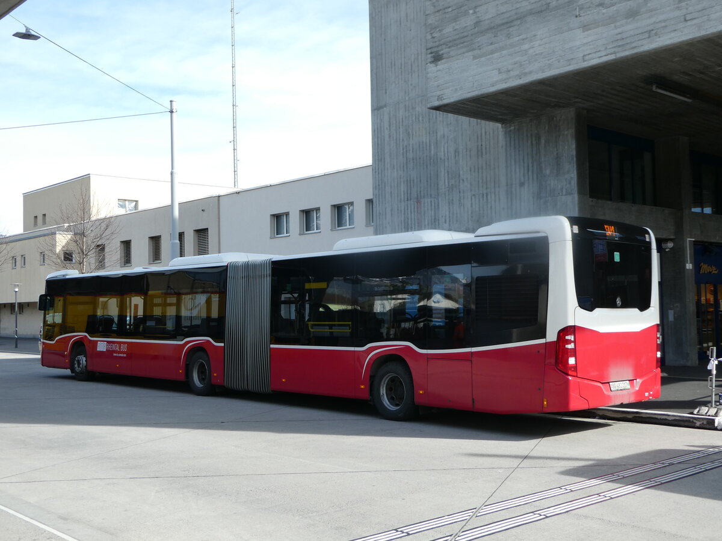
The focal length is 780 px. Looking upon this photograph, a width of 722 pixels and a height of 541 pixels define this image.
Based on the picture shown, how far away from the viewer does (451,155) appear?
20.4 metres

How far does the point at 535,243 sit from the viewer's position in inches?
424

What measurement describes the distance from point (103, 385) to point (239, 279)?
5.87 m

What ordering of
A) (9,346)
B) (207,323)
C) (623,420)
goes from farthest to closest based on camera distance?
(9,346)
(207,323)
(623,420)

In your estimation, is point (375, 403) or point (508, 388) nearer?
point (508, 388)

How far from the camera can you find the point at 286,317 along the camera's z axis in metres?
14.8

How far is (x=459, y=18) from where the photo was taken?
1653cm

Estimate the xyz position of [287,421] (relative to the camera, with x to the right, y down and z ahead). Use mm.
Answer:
(-1193, 2469, 12703)

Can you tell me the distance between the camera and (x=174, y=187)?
24281 mm

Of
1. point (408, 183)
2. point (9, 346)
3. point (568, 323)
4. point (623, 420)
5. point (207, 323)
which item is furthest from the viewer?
point (9, 346)

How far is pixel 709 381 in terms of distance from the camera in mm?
12180

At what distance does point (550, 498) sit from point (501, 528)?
3.87ft

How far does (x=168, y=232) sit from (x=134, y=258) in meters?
4.20

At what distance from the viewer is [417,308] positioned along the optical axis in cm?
1227

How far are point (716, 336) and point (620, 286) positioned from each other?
1236cm

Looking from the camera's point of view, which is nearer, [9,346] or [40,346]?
[40,346]

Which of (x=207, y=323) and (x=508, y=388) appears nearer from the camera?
(x=508, y=388)

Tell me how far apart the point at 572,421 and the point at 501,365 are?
2391 millimetres

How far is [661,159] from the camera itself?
20.3 metres

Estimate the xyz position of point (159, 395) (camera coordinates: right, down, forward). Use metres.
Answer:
(-4.46, 2.76, 17.20)

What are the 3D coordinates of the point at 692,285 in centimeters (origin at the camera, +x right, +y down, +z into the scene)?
(850, 38, 1995)

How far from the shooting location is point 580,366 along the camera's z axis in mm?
10516

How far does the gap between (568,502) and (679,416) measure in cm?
564
